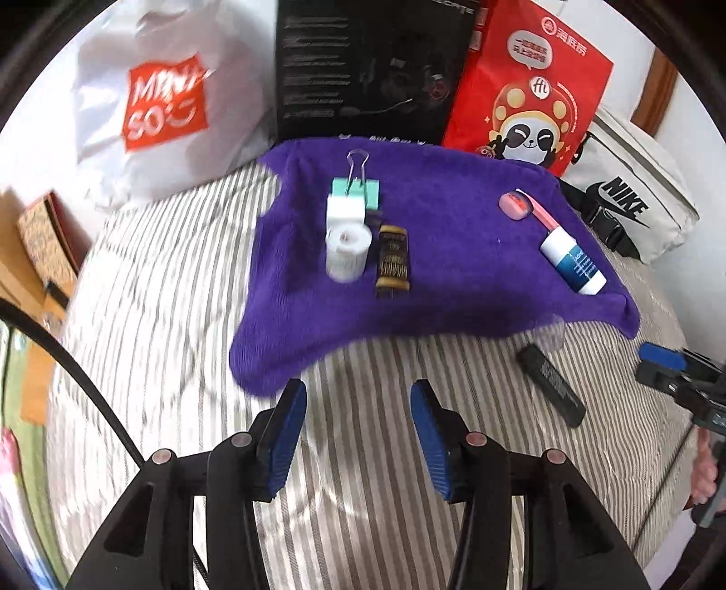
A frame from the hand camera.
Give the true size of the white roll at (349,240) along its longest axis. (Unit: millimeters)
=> 41 millimeters
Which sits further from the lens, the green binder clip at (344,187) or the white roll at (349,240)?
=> The green binder clip
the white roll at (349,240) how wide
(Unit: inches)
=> 1 inch
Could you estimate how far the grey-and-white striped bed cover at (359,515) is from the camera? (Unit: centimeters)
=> 12 centimeters
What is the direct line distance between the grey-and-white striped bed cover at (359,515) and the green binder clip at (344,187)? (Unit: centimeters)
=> 24 centimeters
